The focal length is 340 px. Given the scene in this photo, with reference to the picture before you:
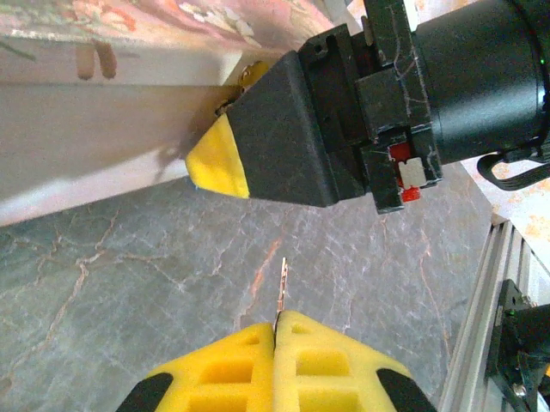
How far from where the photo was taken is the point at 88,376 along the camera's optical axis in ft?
0.493

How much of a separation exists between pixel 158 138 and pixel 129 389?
117 mm

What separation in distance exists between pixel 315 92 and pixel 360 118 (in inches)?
0.78

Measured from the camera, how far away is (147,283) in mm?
185

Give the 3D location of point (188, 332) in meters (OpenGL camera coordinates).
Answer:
(-0.045, -0.070, -0.186)

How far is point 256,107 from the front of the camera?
13.1 cm

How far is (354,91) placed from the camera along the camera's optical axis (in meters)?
0.121

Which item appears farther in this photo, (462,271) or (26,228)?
(462,271)

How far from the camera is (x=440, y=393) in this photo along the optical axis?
290 mm

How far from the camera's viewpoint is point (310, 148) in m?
0.127

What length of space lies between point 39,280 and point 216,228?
0.105 m

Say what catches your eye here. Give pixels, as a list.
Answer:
- brassy glint (247,79)
- key (283,279)

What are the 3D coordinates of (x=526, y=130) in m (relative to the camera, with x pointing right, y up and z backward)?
(0.086, 0.026, -0.113)

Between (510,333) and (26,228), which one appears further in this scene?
(510,333)

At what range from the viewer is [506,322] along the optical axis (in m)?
0.408

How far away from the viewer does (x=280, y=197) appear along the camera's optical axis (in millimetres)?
136

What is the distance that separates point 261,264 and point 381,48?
171 mm
